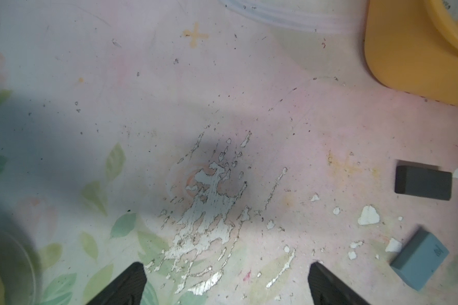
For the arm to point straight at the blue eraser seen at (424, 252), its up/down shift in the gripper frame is 4.8 cm down.
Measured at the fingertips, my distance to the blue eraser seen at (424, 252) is 18.5 cm.
